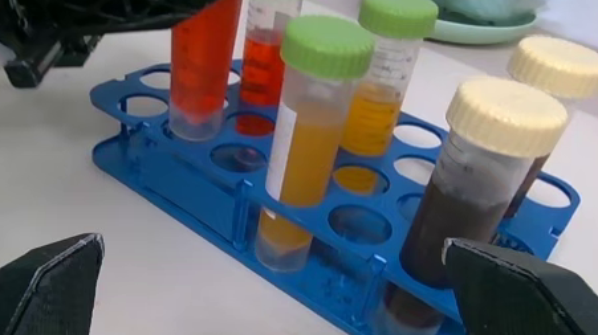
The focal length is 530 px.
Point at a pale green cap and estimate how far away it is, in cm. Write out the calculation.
Location: (325, 47)
Edge pixels: (284, 36), (370, 58)
Size in the image = √((370 − 284)² + (58 − 36)²) = 89 px
Real size ≈ 3.1 cm
Distance from the camera = focal length × real size ÷ size in the image = 530 × 3.1 ÷ 89 = 18.5 cm
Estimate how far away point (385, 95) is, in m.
0.247
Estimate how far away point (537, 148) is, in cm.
15.4
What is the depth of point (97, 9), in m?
0.219
